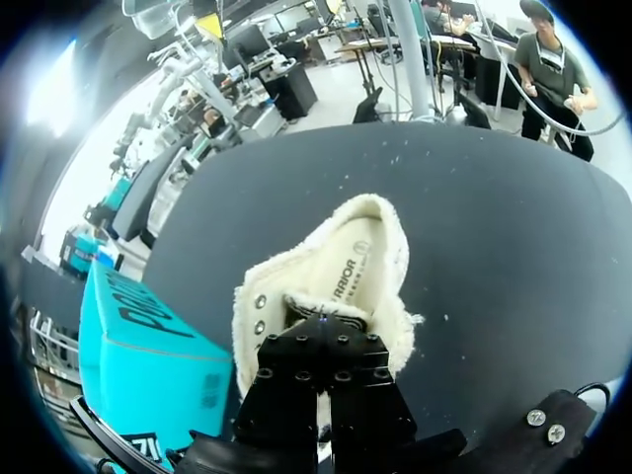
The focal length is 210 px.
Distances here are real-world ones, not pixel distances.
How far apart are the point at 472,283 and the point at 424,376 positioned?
0.093 metres

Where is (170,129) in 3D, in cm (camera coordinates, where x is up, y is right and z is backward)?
(191.9, -257.0, -245.5)

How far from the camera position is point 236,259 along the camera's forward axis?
271 millimetres

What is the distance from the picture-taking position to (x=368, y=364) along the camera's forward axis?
7.4cm

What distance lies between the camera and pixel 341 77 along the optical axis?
7.533 ft

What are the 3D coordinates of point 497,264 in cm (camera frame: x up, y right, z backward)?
(-2.0, 16.9, -14.8)

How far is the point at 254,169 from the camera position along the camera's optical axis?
1.188 ft

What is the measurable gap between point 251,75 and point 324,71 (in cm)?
184.6

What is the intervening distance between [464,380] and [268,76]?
8.362 feet

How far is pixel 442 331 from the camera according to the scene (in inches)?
5.80

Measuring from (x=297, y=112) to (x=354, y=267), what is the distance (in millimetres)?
2245

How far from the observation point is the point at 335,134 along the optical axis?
0.322 metres

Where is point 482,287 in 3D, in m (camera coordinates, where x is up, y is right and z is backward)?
(-0.041, 0.147, -0.147)

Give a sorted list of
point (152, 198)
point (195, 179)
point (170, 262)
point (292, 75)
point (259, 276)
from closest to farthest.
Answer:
1. point (259, 276)
2. point (170, 262)
3. point (195, 179)
4. point (152, 198)
5. point (292, 75)

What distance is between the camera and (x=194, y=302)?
0.877ft

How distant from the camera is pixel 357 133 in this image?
0.302 metres

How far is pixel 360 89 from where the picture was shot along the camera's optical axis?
6.251ft

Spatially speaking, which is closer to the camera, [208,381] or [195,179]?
[208,381]

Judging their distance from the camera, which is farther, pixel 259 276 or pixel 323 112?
pixel 323 112

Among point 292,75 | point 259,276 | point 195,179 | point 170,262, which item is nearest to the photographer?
point 259,276

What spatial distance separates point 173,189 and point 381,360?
3344mm

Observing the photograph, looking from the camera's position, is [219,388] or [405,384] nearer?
[405,384]

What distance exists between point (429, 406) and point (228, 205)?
0.394 m
